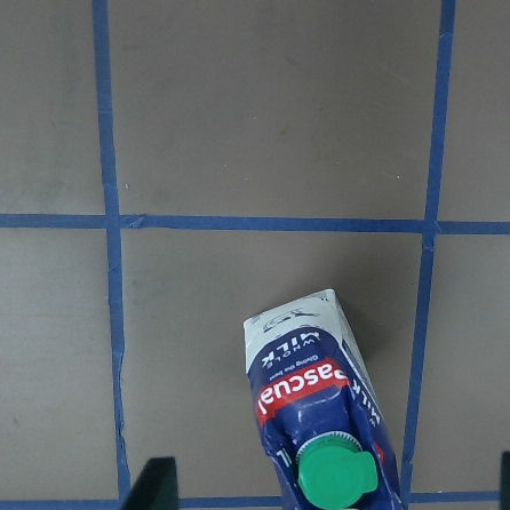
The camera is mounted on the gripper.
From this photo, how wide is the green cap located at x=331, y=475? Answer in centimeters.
3.4 centimeters
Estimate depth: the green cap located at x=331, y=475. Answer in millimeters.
235 millimeters
